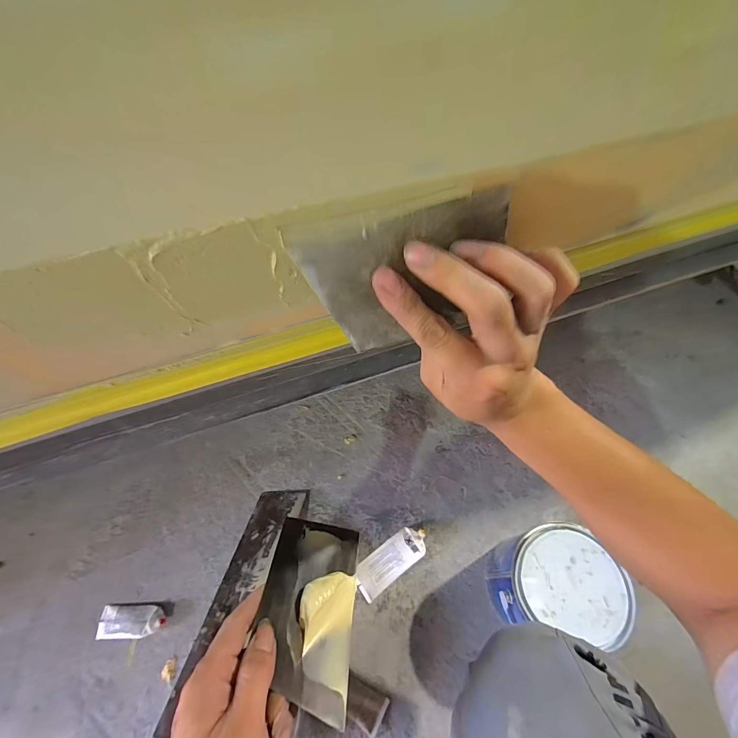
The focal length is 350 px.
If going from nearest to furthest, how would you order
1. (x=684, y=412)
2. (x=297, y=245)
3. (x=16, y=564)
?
(x=297, y=245) < (x=16, y=564) < (x=684, y=412)

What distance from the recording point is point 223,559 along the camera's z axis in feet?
1.971

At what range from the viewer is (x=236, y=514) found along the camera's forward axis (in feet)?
2.116

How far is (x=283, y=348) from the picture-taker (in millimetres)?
248

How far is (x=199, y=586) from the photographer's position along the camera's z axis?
0.577 m

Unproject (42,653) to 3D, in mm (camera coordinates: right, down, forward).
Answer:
(-489, 427, 537)

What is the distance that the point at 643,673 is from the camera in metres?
0.514

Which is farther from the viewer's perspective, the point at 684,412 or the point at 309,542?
the point at 684,412

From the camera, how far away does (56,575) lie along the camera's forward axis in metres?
0.589

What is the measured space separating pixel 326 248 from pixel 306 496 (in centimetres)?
56.8

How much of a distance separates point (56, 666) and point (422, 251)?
784 mm

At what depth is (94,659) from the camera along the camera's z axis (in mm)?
535

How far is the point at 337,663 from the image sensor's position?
0.248 m

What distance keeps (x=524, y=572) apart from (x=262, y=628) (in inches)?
13.61

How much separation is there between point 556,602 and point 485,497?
21.6 cm

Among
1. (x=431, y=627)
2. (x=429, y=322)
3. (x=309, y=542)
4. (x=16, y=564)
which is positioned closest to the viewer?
(x=429, y=322)

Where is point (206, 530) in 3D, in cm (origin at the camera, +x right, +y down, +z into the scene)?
(-28.7, 28.6, 62.8)

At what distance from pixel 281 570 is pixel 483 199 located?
31.2 cm

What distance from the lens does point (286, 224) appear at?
0.515ft

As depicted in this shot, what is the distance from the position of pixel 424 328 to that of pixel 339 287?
0.051 metres

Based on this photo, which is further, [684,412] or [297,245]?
[684,412]

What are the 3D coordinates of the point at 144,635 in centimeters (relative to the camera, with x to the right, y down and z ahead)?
(-33.8, 40.3, 53.4)

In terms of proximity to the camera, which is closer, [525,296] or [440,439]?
[525,296]
